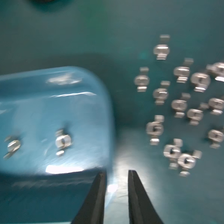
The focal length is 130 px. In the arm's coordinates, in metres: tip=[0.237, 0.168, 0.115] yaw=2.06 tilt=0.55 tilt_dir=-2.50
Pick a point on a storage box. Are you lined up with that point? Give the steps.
Storage box: at (106, 115)
Where the gripper would land: (117, 151)
Error right in the picture ≈ -0.018 m
Error up in the picture ≈ 0.053 m
Picture right, in the arm's axes = (cos(yaw), sin(yaw)) = (cos(2.06), sin(2.06)) = (-0.470, 0.883)
Picture up, in the arm's axes = (-sin(yaw), cos(yaw)) = (-0.883, -0.470)
Move = error right · picture right + error up · picture up = -0.018 · (-0.470, 0.883) + 0.053 · (-0.883, -0.470) = (-0.038, -0.041) m
New position = tip + move = (0.237, 0.168) + (-0.038, -0.041) = (0.199, 0.127) m
Length of the move = √((-0.038)² + (-0.041)²) = 0.056 m
Lined up (within 0.02 m)? 0.056 ≥ 0.02, so no
